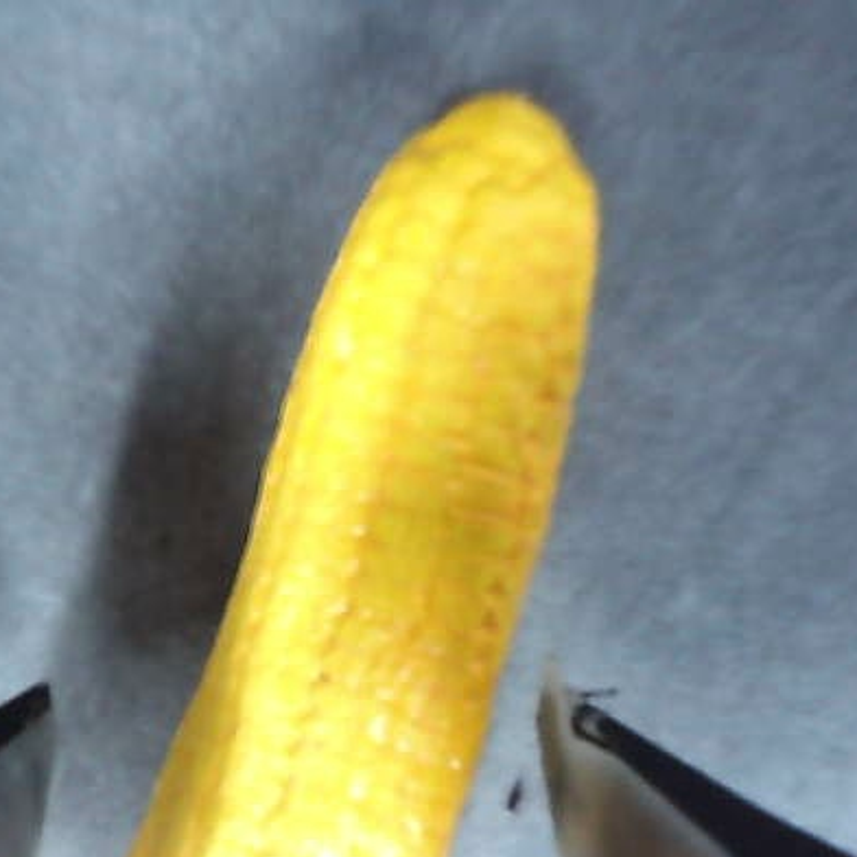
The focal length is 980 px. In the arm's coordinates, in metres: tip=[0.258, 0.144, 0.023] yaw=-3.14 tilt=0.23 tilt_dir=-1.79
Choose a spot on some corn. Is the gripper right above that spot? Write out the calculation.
Corn: at (296, 836)
Where the gripper would land: (304, 711)
Gap right in the image ≈ -0.002 m
Gap up in the image ≈ -0.009 m
Image right, in the arm's axes = (cos(yaw), sin(yaw)) = (cos(-3.14), sin(-3.14)) = (-1.000, -0.002)
Image up, in the arm's axes = (-sin(yaw), cos(yaw)) = (0.002, -1.000)
Move = gap right * image right + gap up * image up = -0.002 * (-1.000, -0.002) + (-0.009) * (0.002, -1.000) = (0.002, 0.009) m
New position = tip + move = (0.258, 0.144) + (0.002, 0.009) = (0.260, 0.153) m
Distance to move = sqrt(0.002^2 + 0.009^2) = 0.009 m
Lined up (within 0.02 m)? 0.009 < 0.02, so yes
